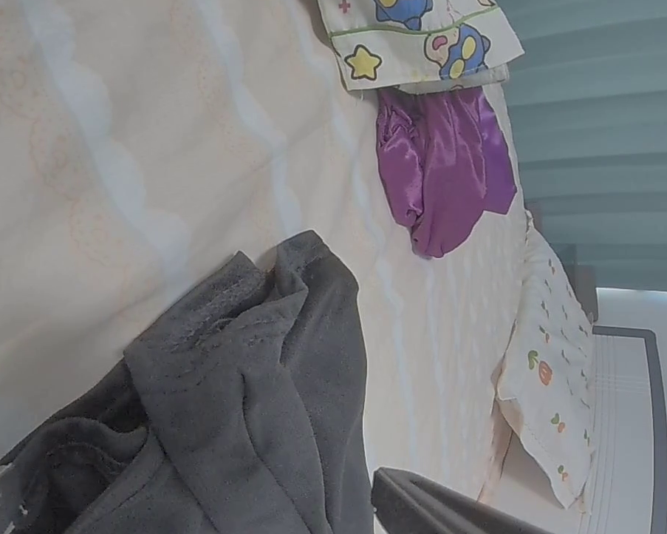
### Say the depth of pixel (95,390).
103 mm

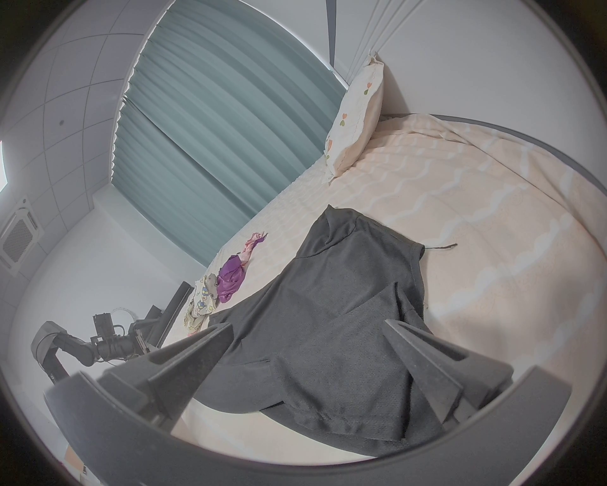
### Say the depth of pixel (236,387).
201 mm

